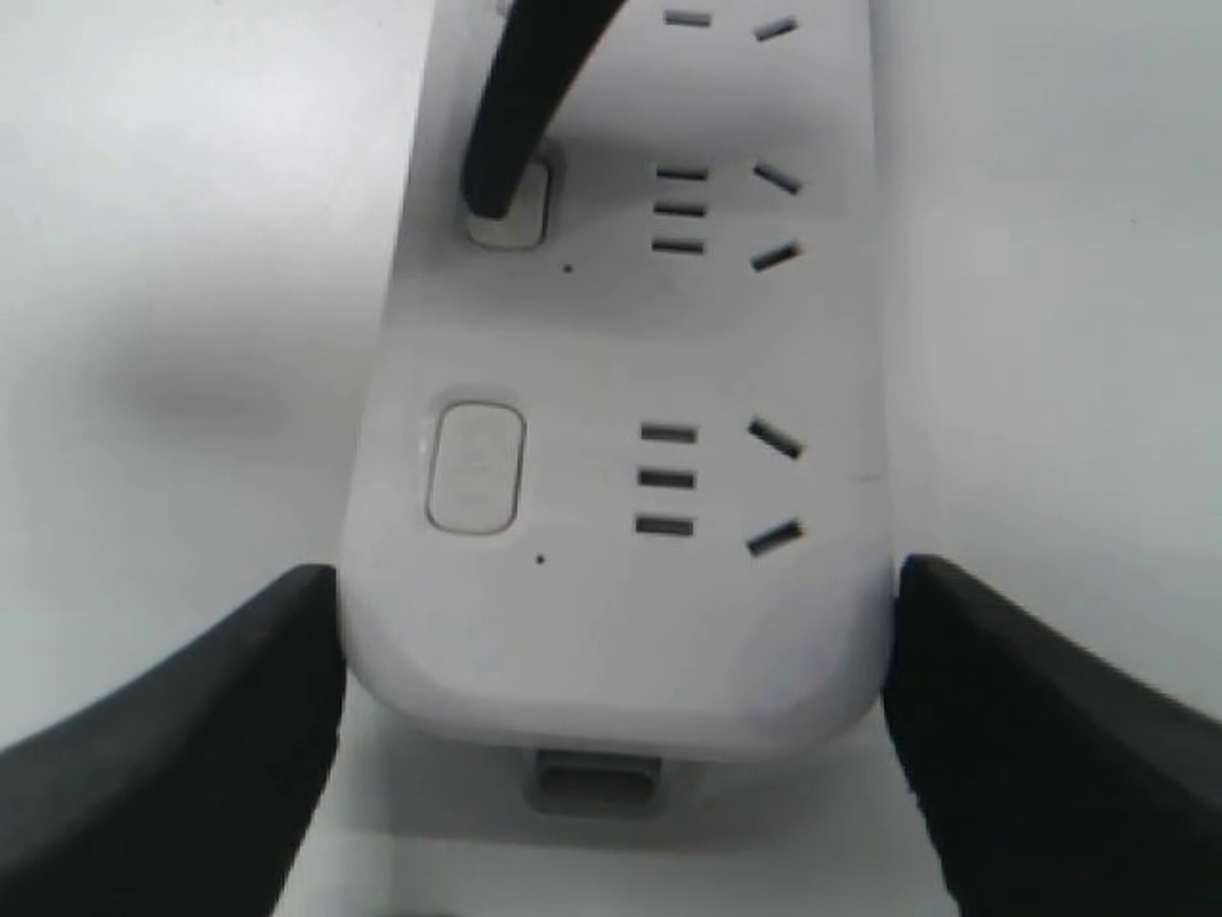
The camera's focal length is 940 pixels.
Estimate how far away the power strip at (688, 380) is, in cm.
11.5
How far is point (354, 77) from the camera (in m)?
0.176
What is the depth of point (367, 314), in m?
0.158
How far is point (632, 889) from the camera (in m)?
0.129
